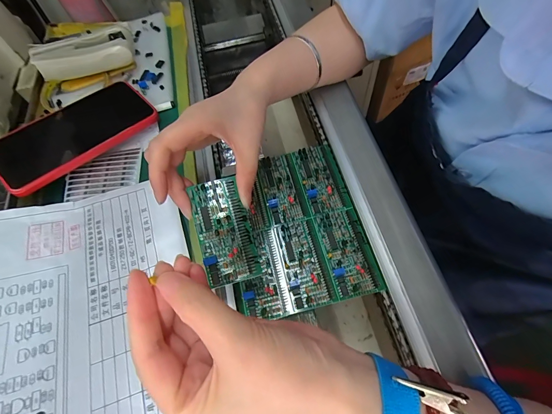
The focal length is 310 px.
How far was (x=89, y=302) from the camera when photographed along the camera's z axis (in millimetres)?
260

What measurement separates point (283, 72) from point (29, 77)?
0.453 metres

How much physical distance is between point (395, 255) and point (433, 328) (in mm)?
63

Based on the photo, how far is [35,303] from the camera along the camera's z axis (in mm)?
254

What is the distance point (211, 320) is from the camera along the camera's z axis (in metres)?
0.142

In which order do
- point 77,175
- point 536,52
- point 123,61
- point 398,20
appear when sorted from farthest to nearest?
point 123,61, point 77,175, point 398,20, point 536,52

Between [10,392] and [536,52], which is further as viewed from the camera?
[10,392]

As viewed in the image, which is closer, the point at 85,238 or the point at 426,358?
the point at 426,358

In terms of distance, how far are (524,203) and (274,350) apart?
0.237m

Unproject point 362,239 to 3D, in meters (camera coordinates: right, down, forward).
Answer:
(0.081, 0.030, 0.291)

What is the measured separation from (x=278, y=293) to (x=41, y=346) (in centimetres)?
18.8

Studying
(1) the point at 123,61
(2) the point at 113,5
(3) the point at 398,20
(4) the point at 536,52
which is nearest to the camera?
(4) the point at 536,52

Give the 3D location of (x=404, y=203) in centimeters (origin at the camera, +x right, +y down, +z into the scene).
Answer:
(11.9, -0.4, 28.7)

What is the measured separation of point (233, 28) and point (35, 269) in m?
0.601

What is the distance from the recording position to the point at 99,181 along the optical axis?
1.072 ft

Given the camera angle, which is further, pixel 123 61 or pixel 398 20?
pixel 123 61

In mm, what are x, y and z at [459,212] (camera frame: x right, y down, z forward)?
(248, 7, 420)

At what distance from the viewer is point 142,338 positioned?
5.86 inches

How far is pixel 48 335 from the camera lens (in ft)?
0.794

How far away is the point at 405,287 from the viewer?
0.261 meters

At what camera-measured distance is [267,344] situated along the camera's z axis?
142 millimetres

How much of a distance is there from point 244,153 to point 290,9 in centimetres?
38.4

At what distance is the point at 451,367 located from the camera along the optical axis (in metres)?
0.227
